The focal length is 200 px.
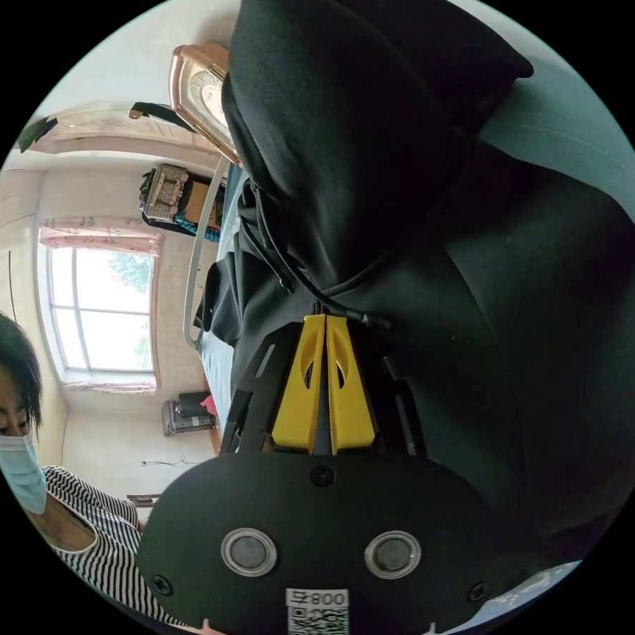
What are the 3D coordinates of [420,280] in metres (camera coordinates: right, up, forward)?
(0.068, 0.024, 0.119)

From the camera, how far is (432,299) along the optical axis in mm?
113

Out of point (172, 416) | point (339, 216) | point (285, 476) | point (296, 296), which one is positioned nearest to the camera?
point (285, 476)

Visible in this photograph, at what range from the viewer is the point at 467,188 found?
0.087m

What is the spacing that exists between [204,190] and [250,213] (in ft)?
6.308

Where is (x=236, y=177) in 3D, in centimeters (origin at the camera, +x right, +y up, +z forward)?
(-27.5, 47.0, 54.3)

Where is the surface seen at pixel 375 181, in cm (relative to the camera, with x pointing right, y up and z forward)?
(2.8, 6.8, 8.3)

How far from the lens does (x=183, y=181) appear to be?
4.082ft

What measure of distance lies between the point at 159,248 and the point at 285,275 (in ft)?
8.783

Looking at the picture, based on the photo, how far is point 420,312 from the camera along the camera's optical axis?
12.0 cm

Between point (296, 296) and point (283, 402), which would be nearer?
point (283, 402)

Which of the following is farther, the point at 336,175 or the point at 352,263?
the point at 352,263

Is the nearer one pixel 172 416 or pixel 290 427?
pixel 290 427

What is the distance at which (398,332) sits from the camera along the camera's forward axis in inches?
5.17

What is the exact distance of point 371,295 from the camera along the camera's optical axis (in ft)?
0.487

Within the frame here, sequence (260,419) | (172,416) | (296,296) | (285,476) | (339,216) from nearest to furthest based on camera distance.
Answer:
(285,476)
(260,419)
(339,216)
(296,296)
(172,416)

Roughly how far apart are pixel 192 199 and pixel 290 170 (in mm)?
2023

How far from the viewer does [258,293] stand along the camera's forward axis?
0.927 ft

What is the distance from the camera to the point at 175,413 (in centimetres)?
274.2

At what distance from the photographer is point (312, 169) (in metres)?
0.084

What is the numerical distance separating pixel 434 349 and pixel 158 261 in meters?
2.919

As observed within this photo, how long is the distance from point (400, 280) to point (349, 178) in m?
0.076

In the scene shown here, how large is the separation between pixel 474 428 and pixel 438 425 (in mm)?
24
